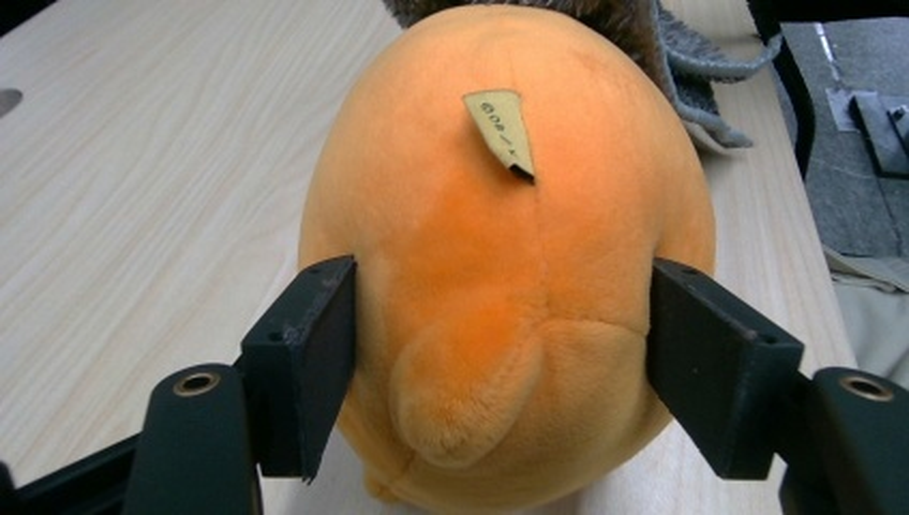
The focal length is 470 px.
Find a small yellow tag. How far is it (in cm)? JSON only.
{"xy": [494, 106], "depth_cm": 8.1}
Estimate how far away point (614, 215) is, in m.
0.08
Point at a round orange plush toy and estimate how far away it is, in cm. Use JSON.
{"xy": [502, 404], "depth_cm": 7.6}
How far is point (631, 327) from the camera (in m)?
0.08
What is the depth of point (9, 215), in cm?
25.7
